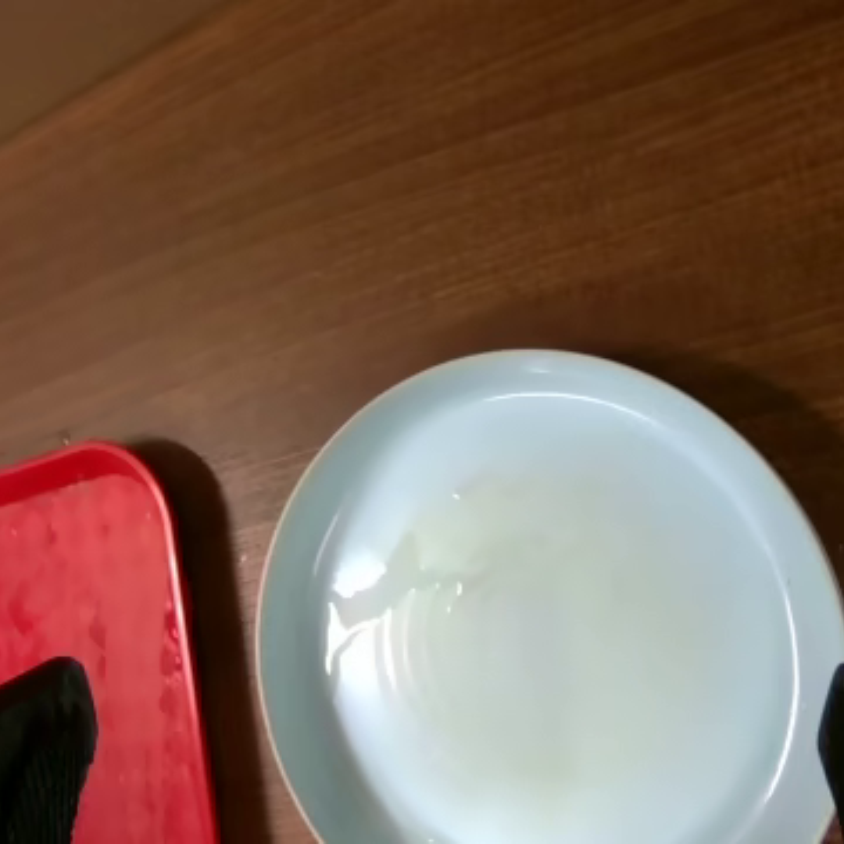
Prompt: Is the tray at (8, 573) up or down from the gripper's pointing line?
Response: Down.

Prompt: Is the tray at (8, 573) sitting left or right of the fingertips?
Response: Left.

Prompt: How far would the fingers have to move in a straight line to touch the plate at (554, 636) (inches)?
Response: 6.4 in.

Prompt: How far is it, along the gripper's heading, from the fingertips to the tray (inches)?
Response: 8.5 in.

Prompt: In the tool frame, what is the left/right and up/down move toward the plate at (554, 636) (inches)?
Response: Right 1.2 in, down 3.8 in.

